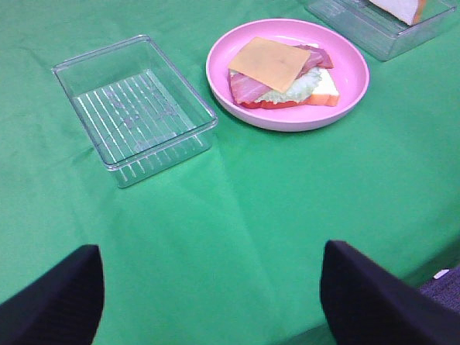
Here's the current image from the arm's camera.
What's the horizontal offset of the sandwich at (272,74) from the tool tip in this view? Use centimeters. Answer in JSON. Count right as positive.
Answer:
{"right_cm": 8.5}
Depth to the sandwich at (272,74), please. Use centimeters. Answer in JSON.
Answer:
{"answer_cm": 49.1}
In this wrist-cam shot, should you move up or down to point straight at the sandwich at (272,74)? Answer in JSON.
Answer:
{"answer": "up"}
